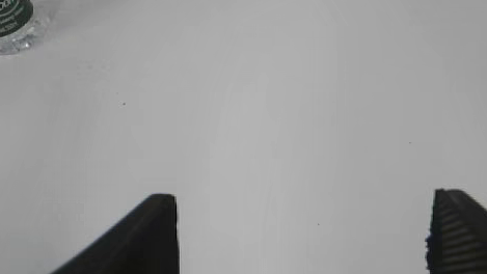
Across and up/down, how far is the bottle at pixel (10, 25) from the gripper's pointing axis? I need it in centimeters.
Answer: left 25.0 cm / down 3.4 cm
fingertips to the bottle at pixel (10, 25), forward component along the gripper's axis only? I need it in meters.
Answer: 0.348 m
